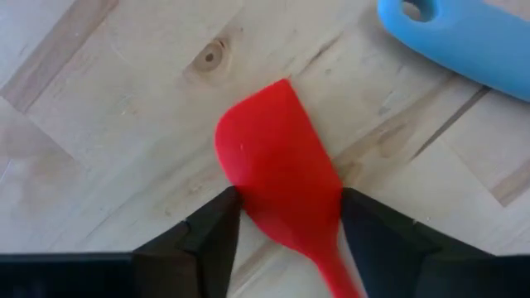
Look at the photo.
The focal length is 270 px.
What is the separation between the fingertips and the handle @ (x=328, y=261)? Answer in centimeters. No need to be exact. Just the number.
3

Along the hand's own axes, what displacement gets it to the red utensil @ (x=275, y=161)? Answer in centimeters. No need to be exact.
1 to the left / 2 up / 1 back

